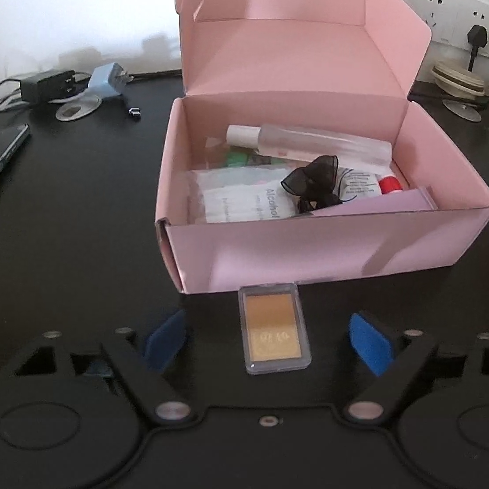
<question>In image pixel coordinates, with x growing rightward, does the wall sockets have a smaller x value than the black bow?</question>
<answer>no</answer>
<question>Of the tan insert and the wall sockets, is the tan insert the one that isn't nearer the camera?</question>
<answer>no</answer>
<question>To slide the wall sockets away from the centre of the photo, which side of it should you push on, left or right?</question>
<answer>left</answer>
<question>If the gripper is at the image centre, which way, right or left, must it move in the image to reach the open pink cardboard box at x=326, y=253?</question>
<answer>right</answer>
